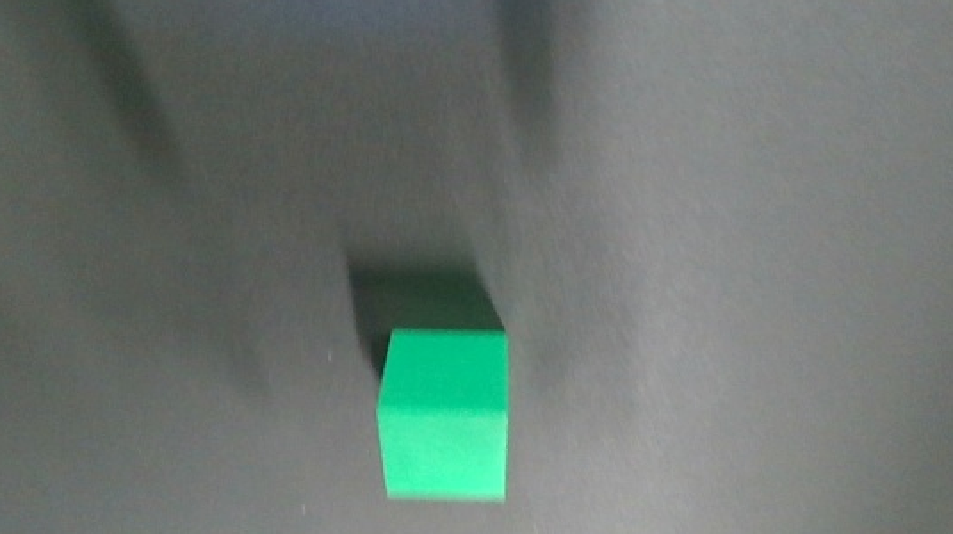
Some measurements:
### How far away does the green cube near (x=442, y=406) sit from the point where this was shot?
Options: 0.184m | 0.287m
0.184m

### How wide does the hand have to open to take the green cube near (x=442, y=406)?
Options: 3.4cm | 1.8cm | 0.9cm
3.4cm

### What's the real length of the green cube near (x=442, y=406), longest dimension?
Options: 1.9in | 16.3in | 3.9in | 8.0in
1.9in

